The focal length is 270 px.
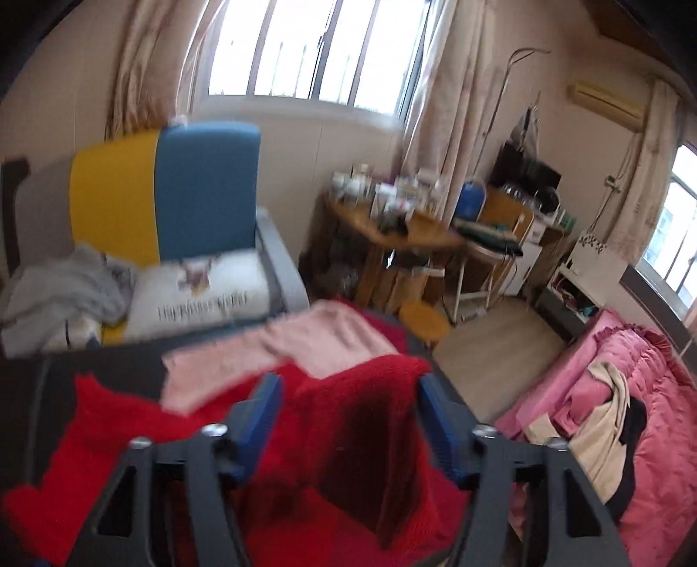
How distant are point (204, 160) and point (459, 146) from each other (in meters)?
1.225

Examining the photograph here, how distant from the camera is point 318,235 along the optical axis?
1392 mm

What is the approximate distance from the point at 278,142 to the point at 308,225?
0.463 metres

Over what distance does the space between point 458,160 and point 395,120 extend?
40.1 centimetres

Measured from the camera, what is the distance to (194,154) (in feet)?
2.421

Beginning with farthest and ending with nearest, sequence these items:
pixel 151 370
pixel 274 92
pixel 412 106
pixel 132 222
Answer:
1. pixel 412 106
2. pixel 274 92
3. pixel 132 222
4. pixel 151 370

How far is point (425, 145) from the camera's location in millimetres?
1243

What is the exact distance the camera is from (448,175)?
1254mm

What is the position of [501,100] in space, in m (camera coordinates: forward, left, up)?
(0.983, -0.864, 1.154)

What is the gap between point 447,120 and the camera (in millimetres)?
1098

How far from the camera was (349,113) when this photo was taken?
1092mm

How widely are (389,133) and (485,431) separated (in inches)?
58.60

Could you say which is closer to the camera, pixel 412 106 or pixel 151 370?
pixel 151 370

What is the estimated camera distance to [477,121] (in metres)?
1.020

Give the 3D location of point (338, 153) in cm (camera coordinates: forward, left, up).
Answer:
(117.8, 4.2, 75.1)

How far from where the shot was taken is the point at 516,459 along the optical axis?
0.062 m

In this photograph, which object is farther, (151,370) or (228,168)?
(228,168)
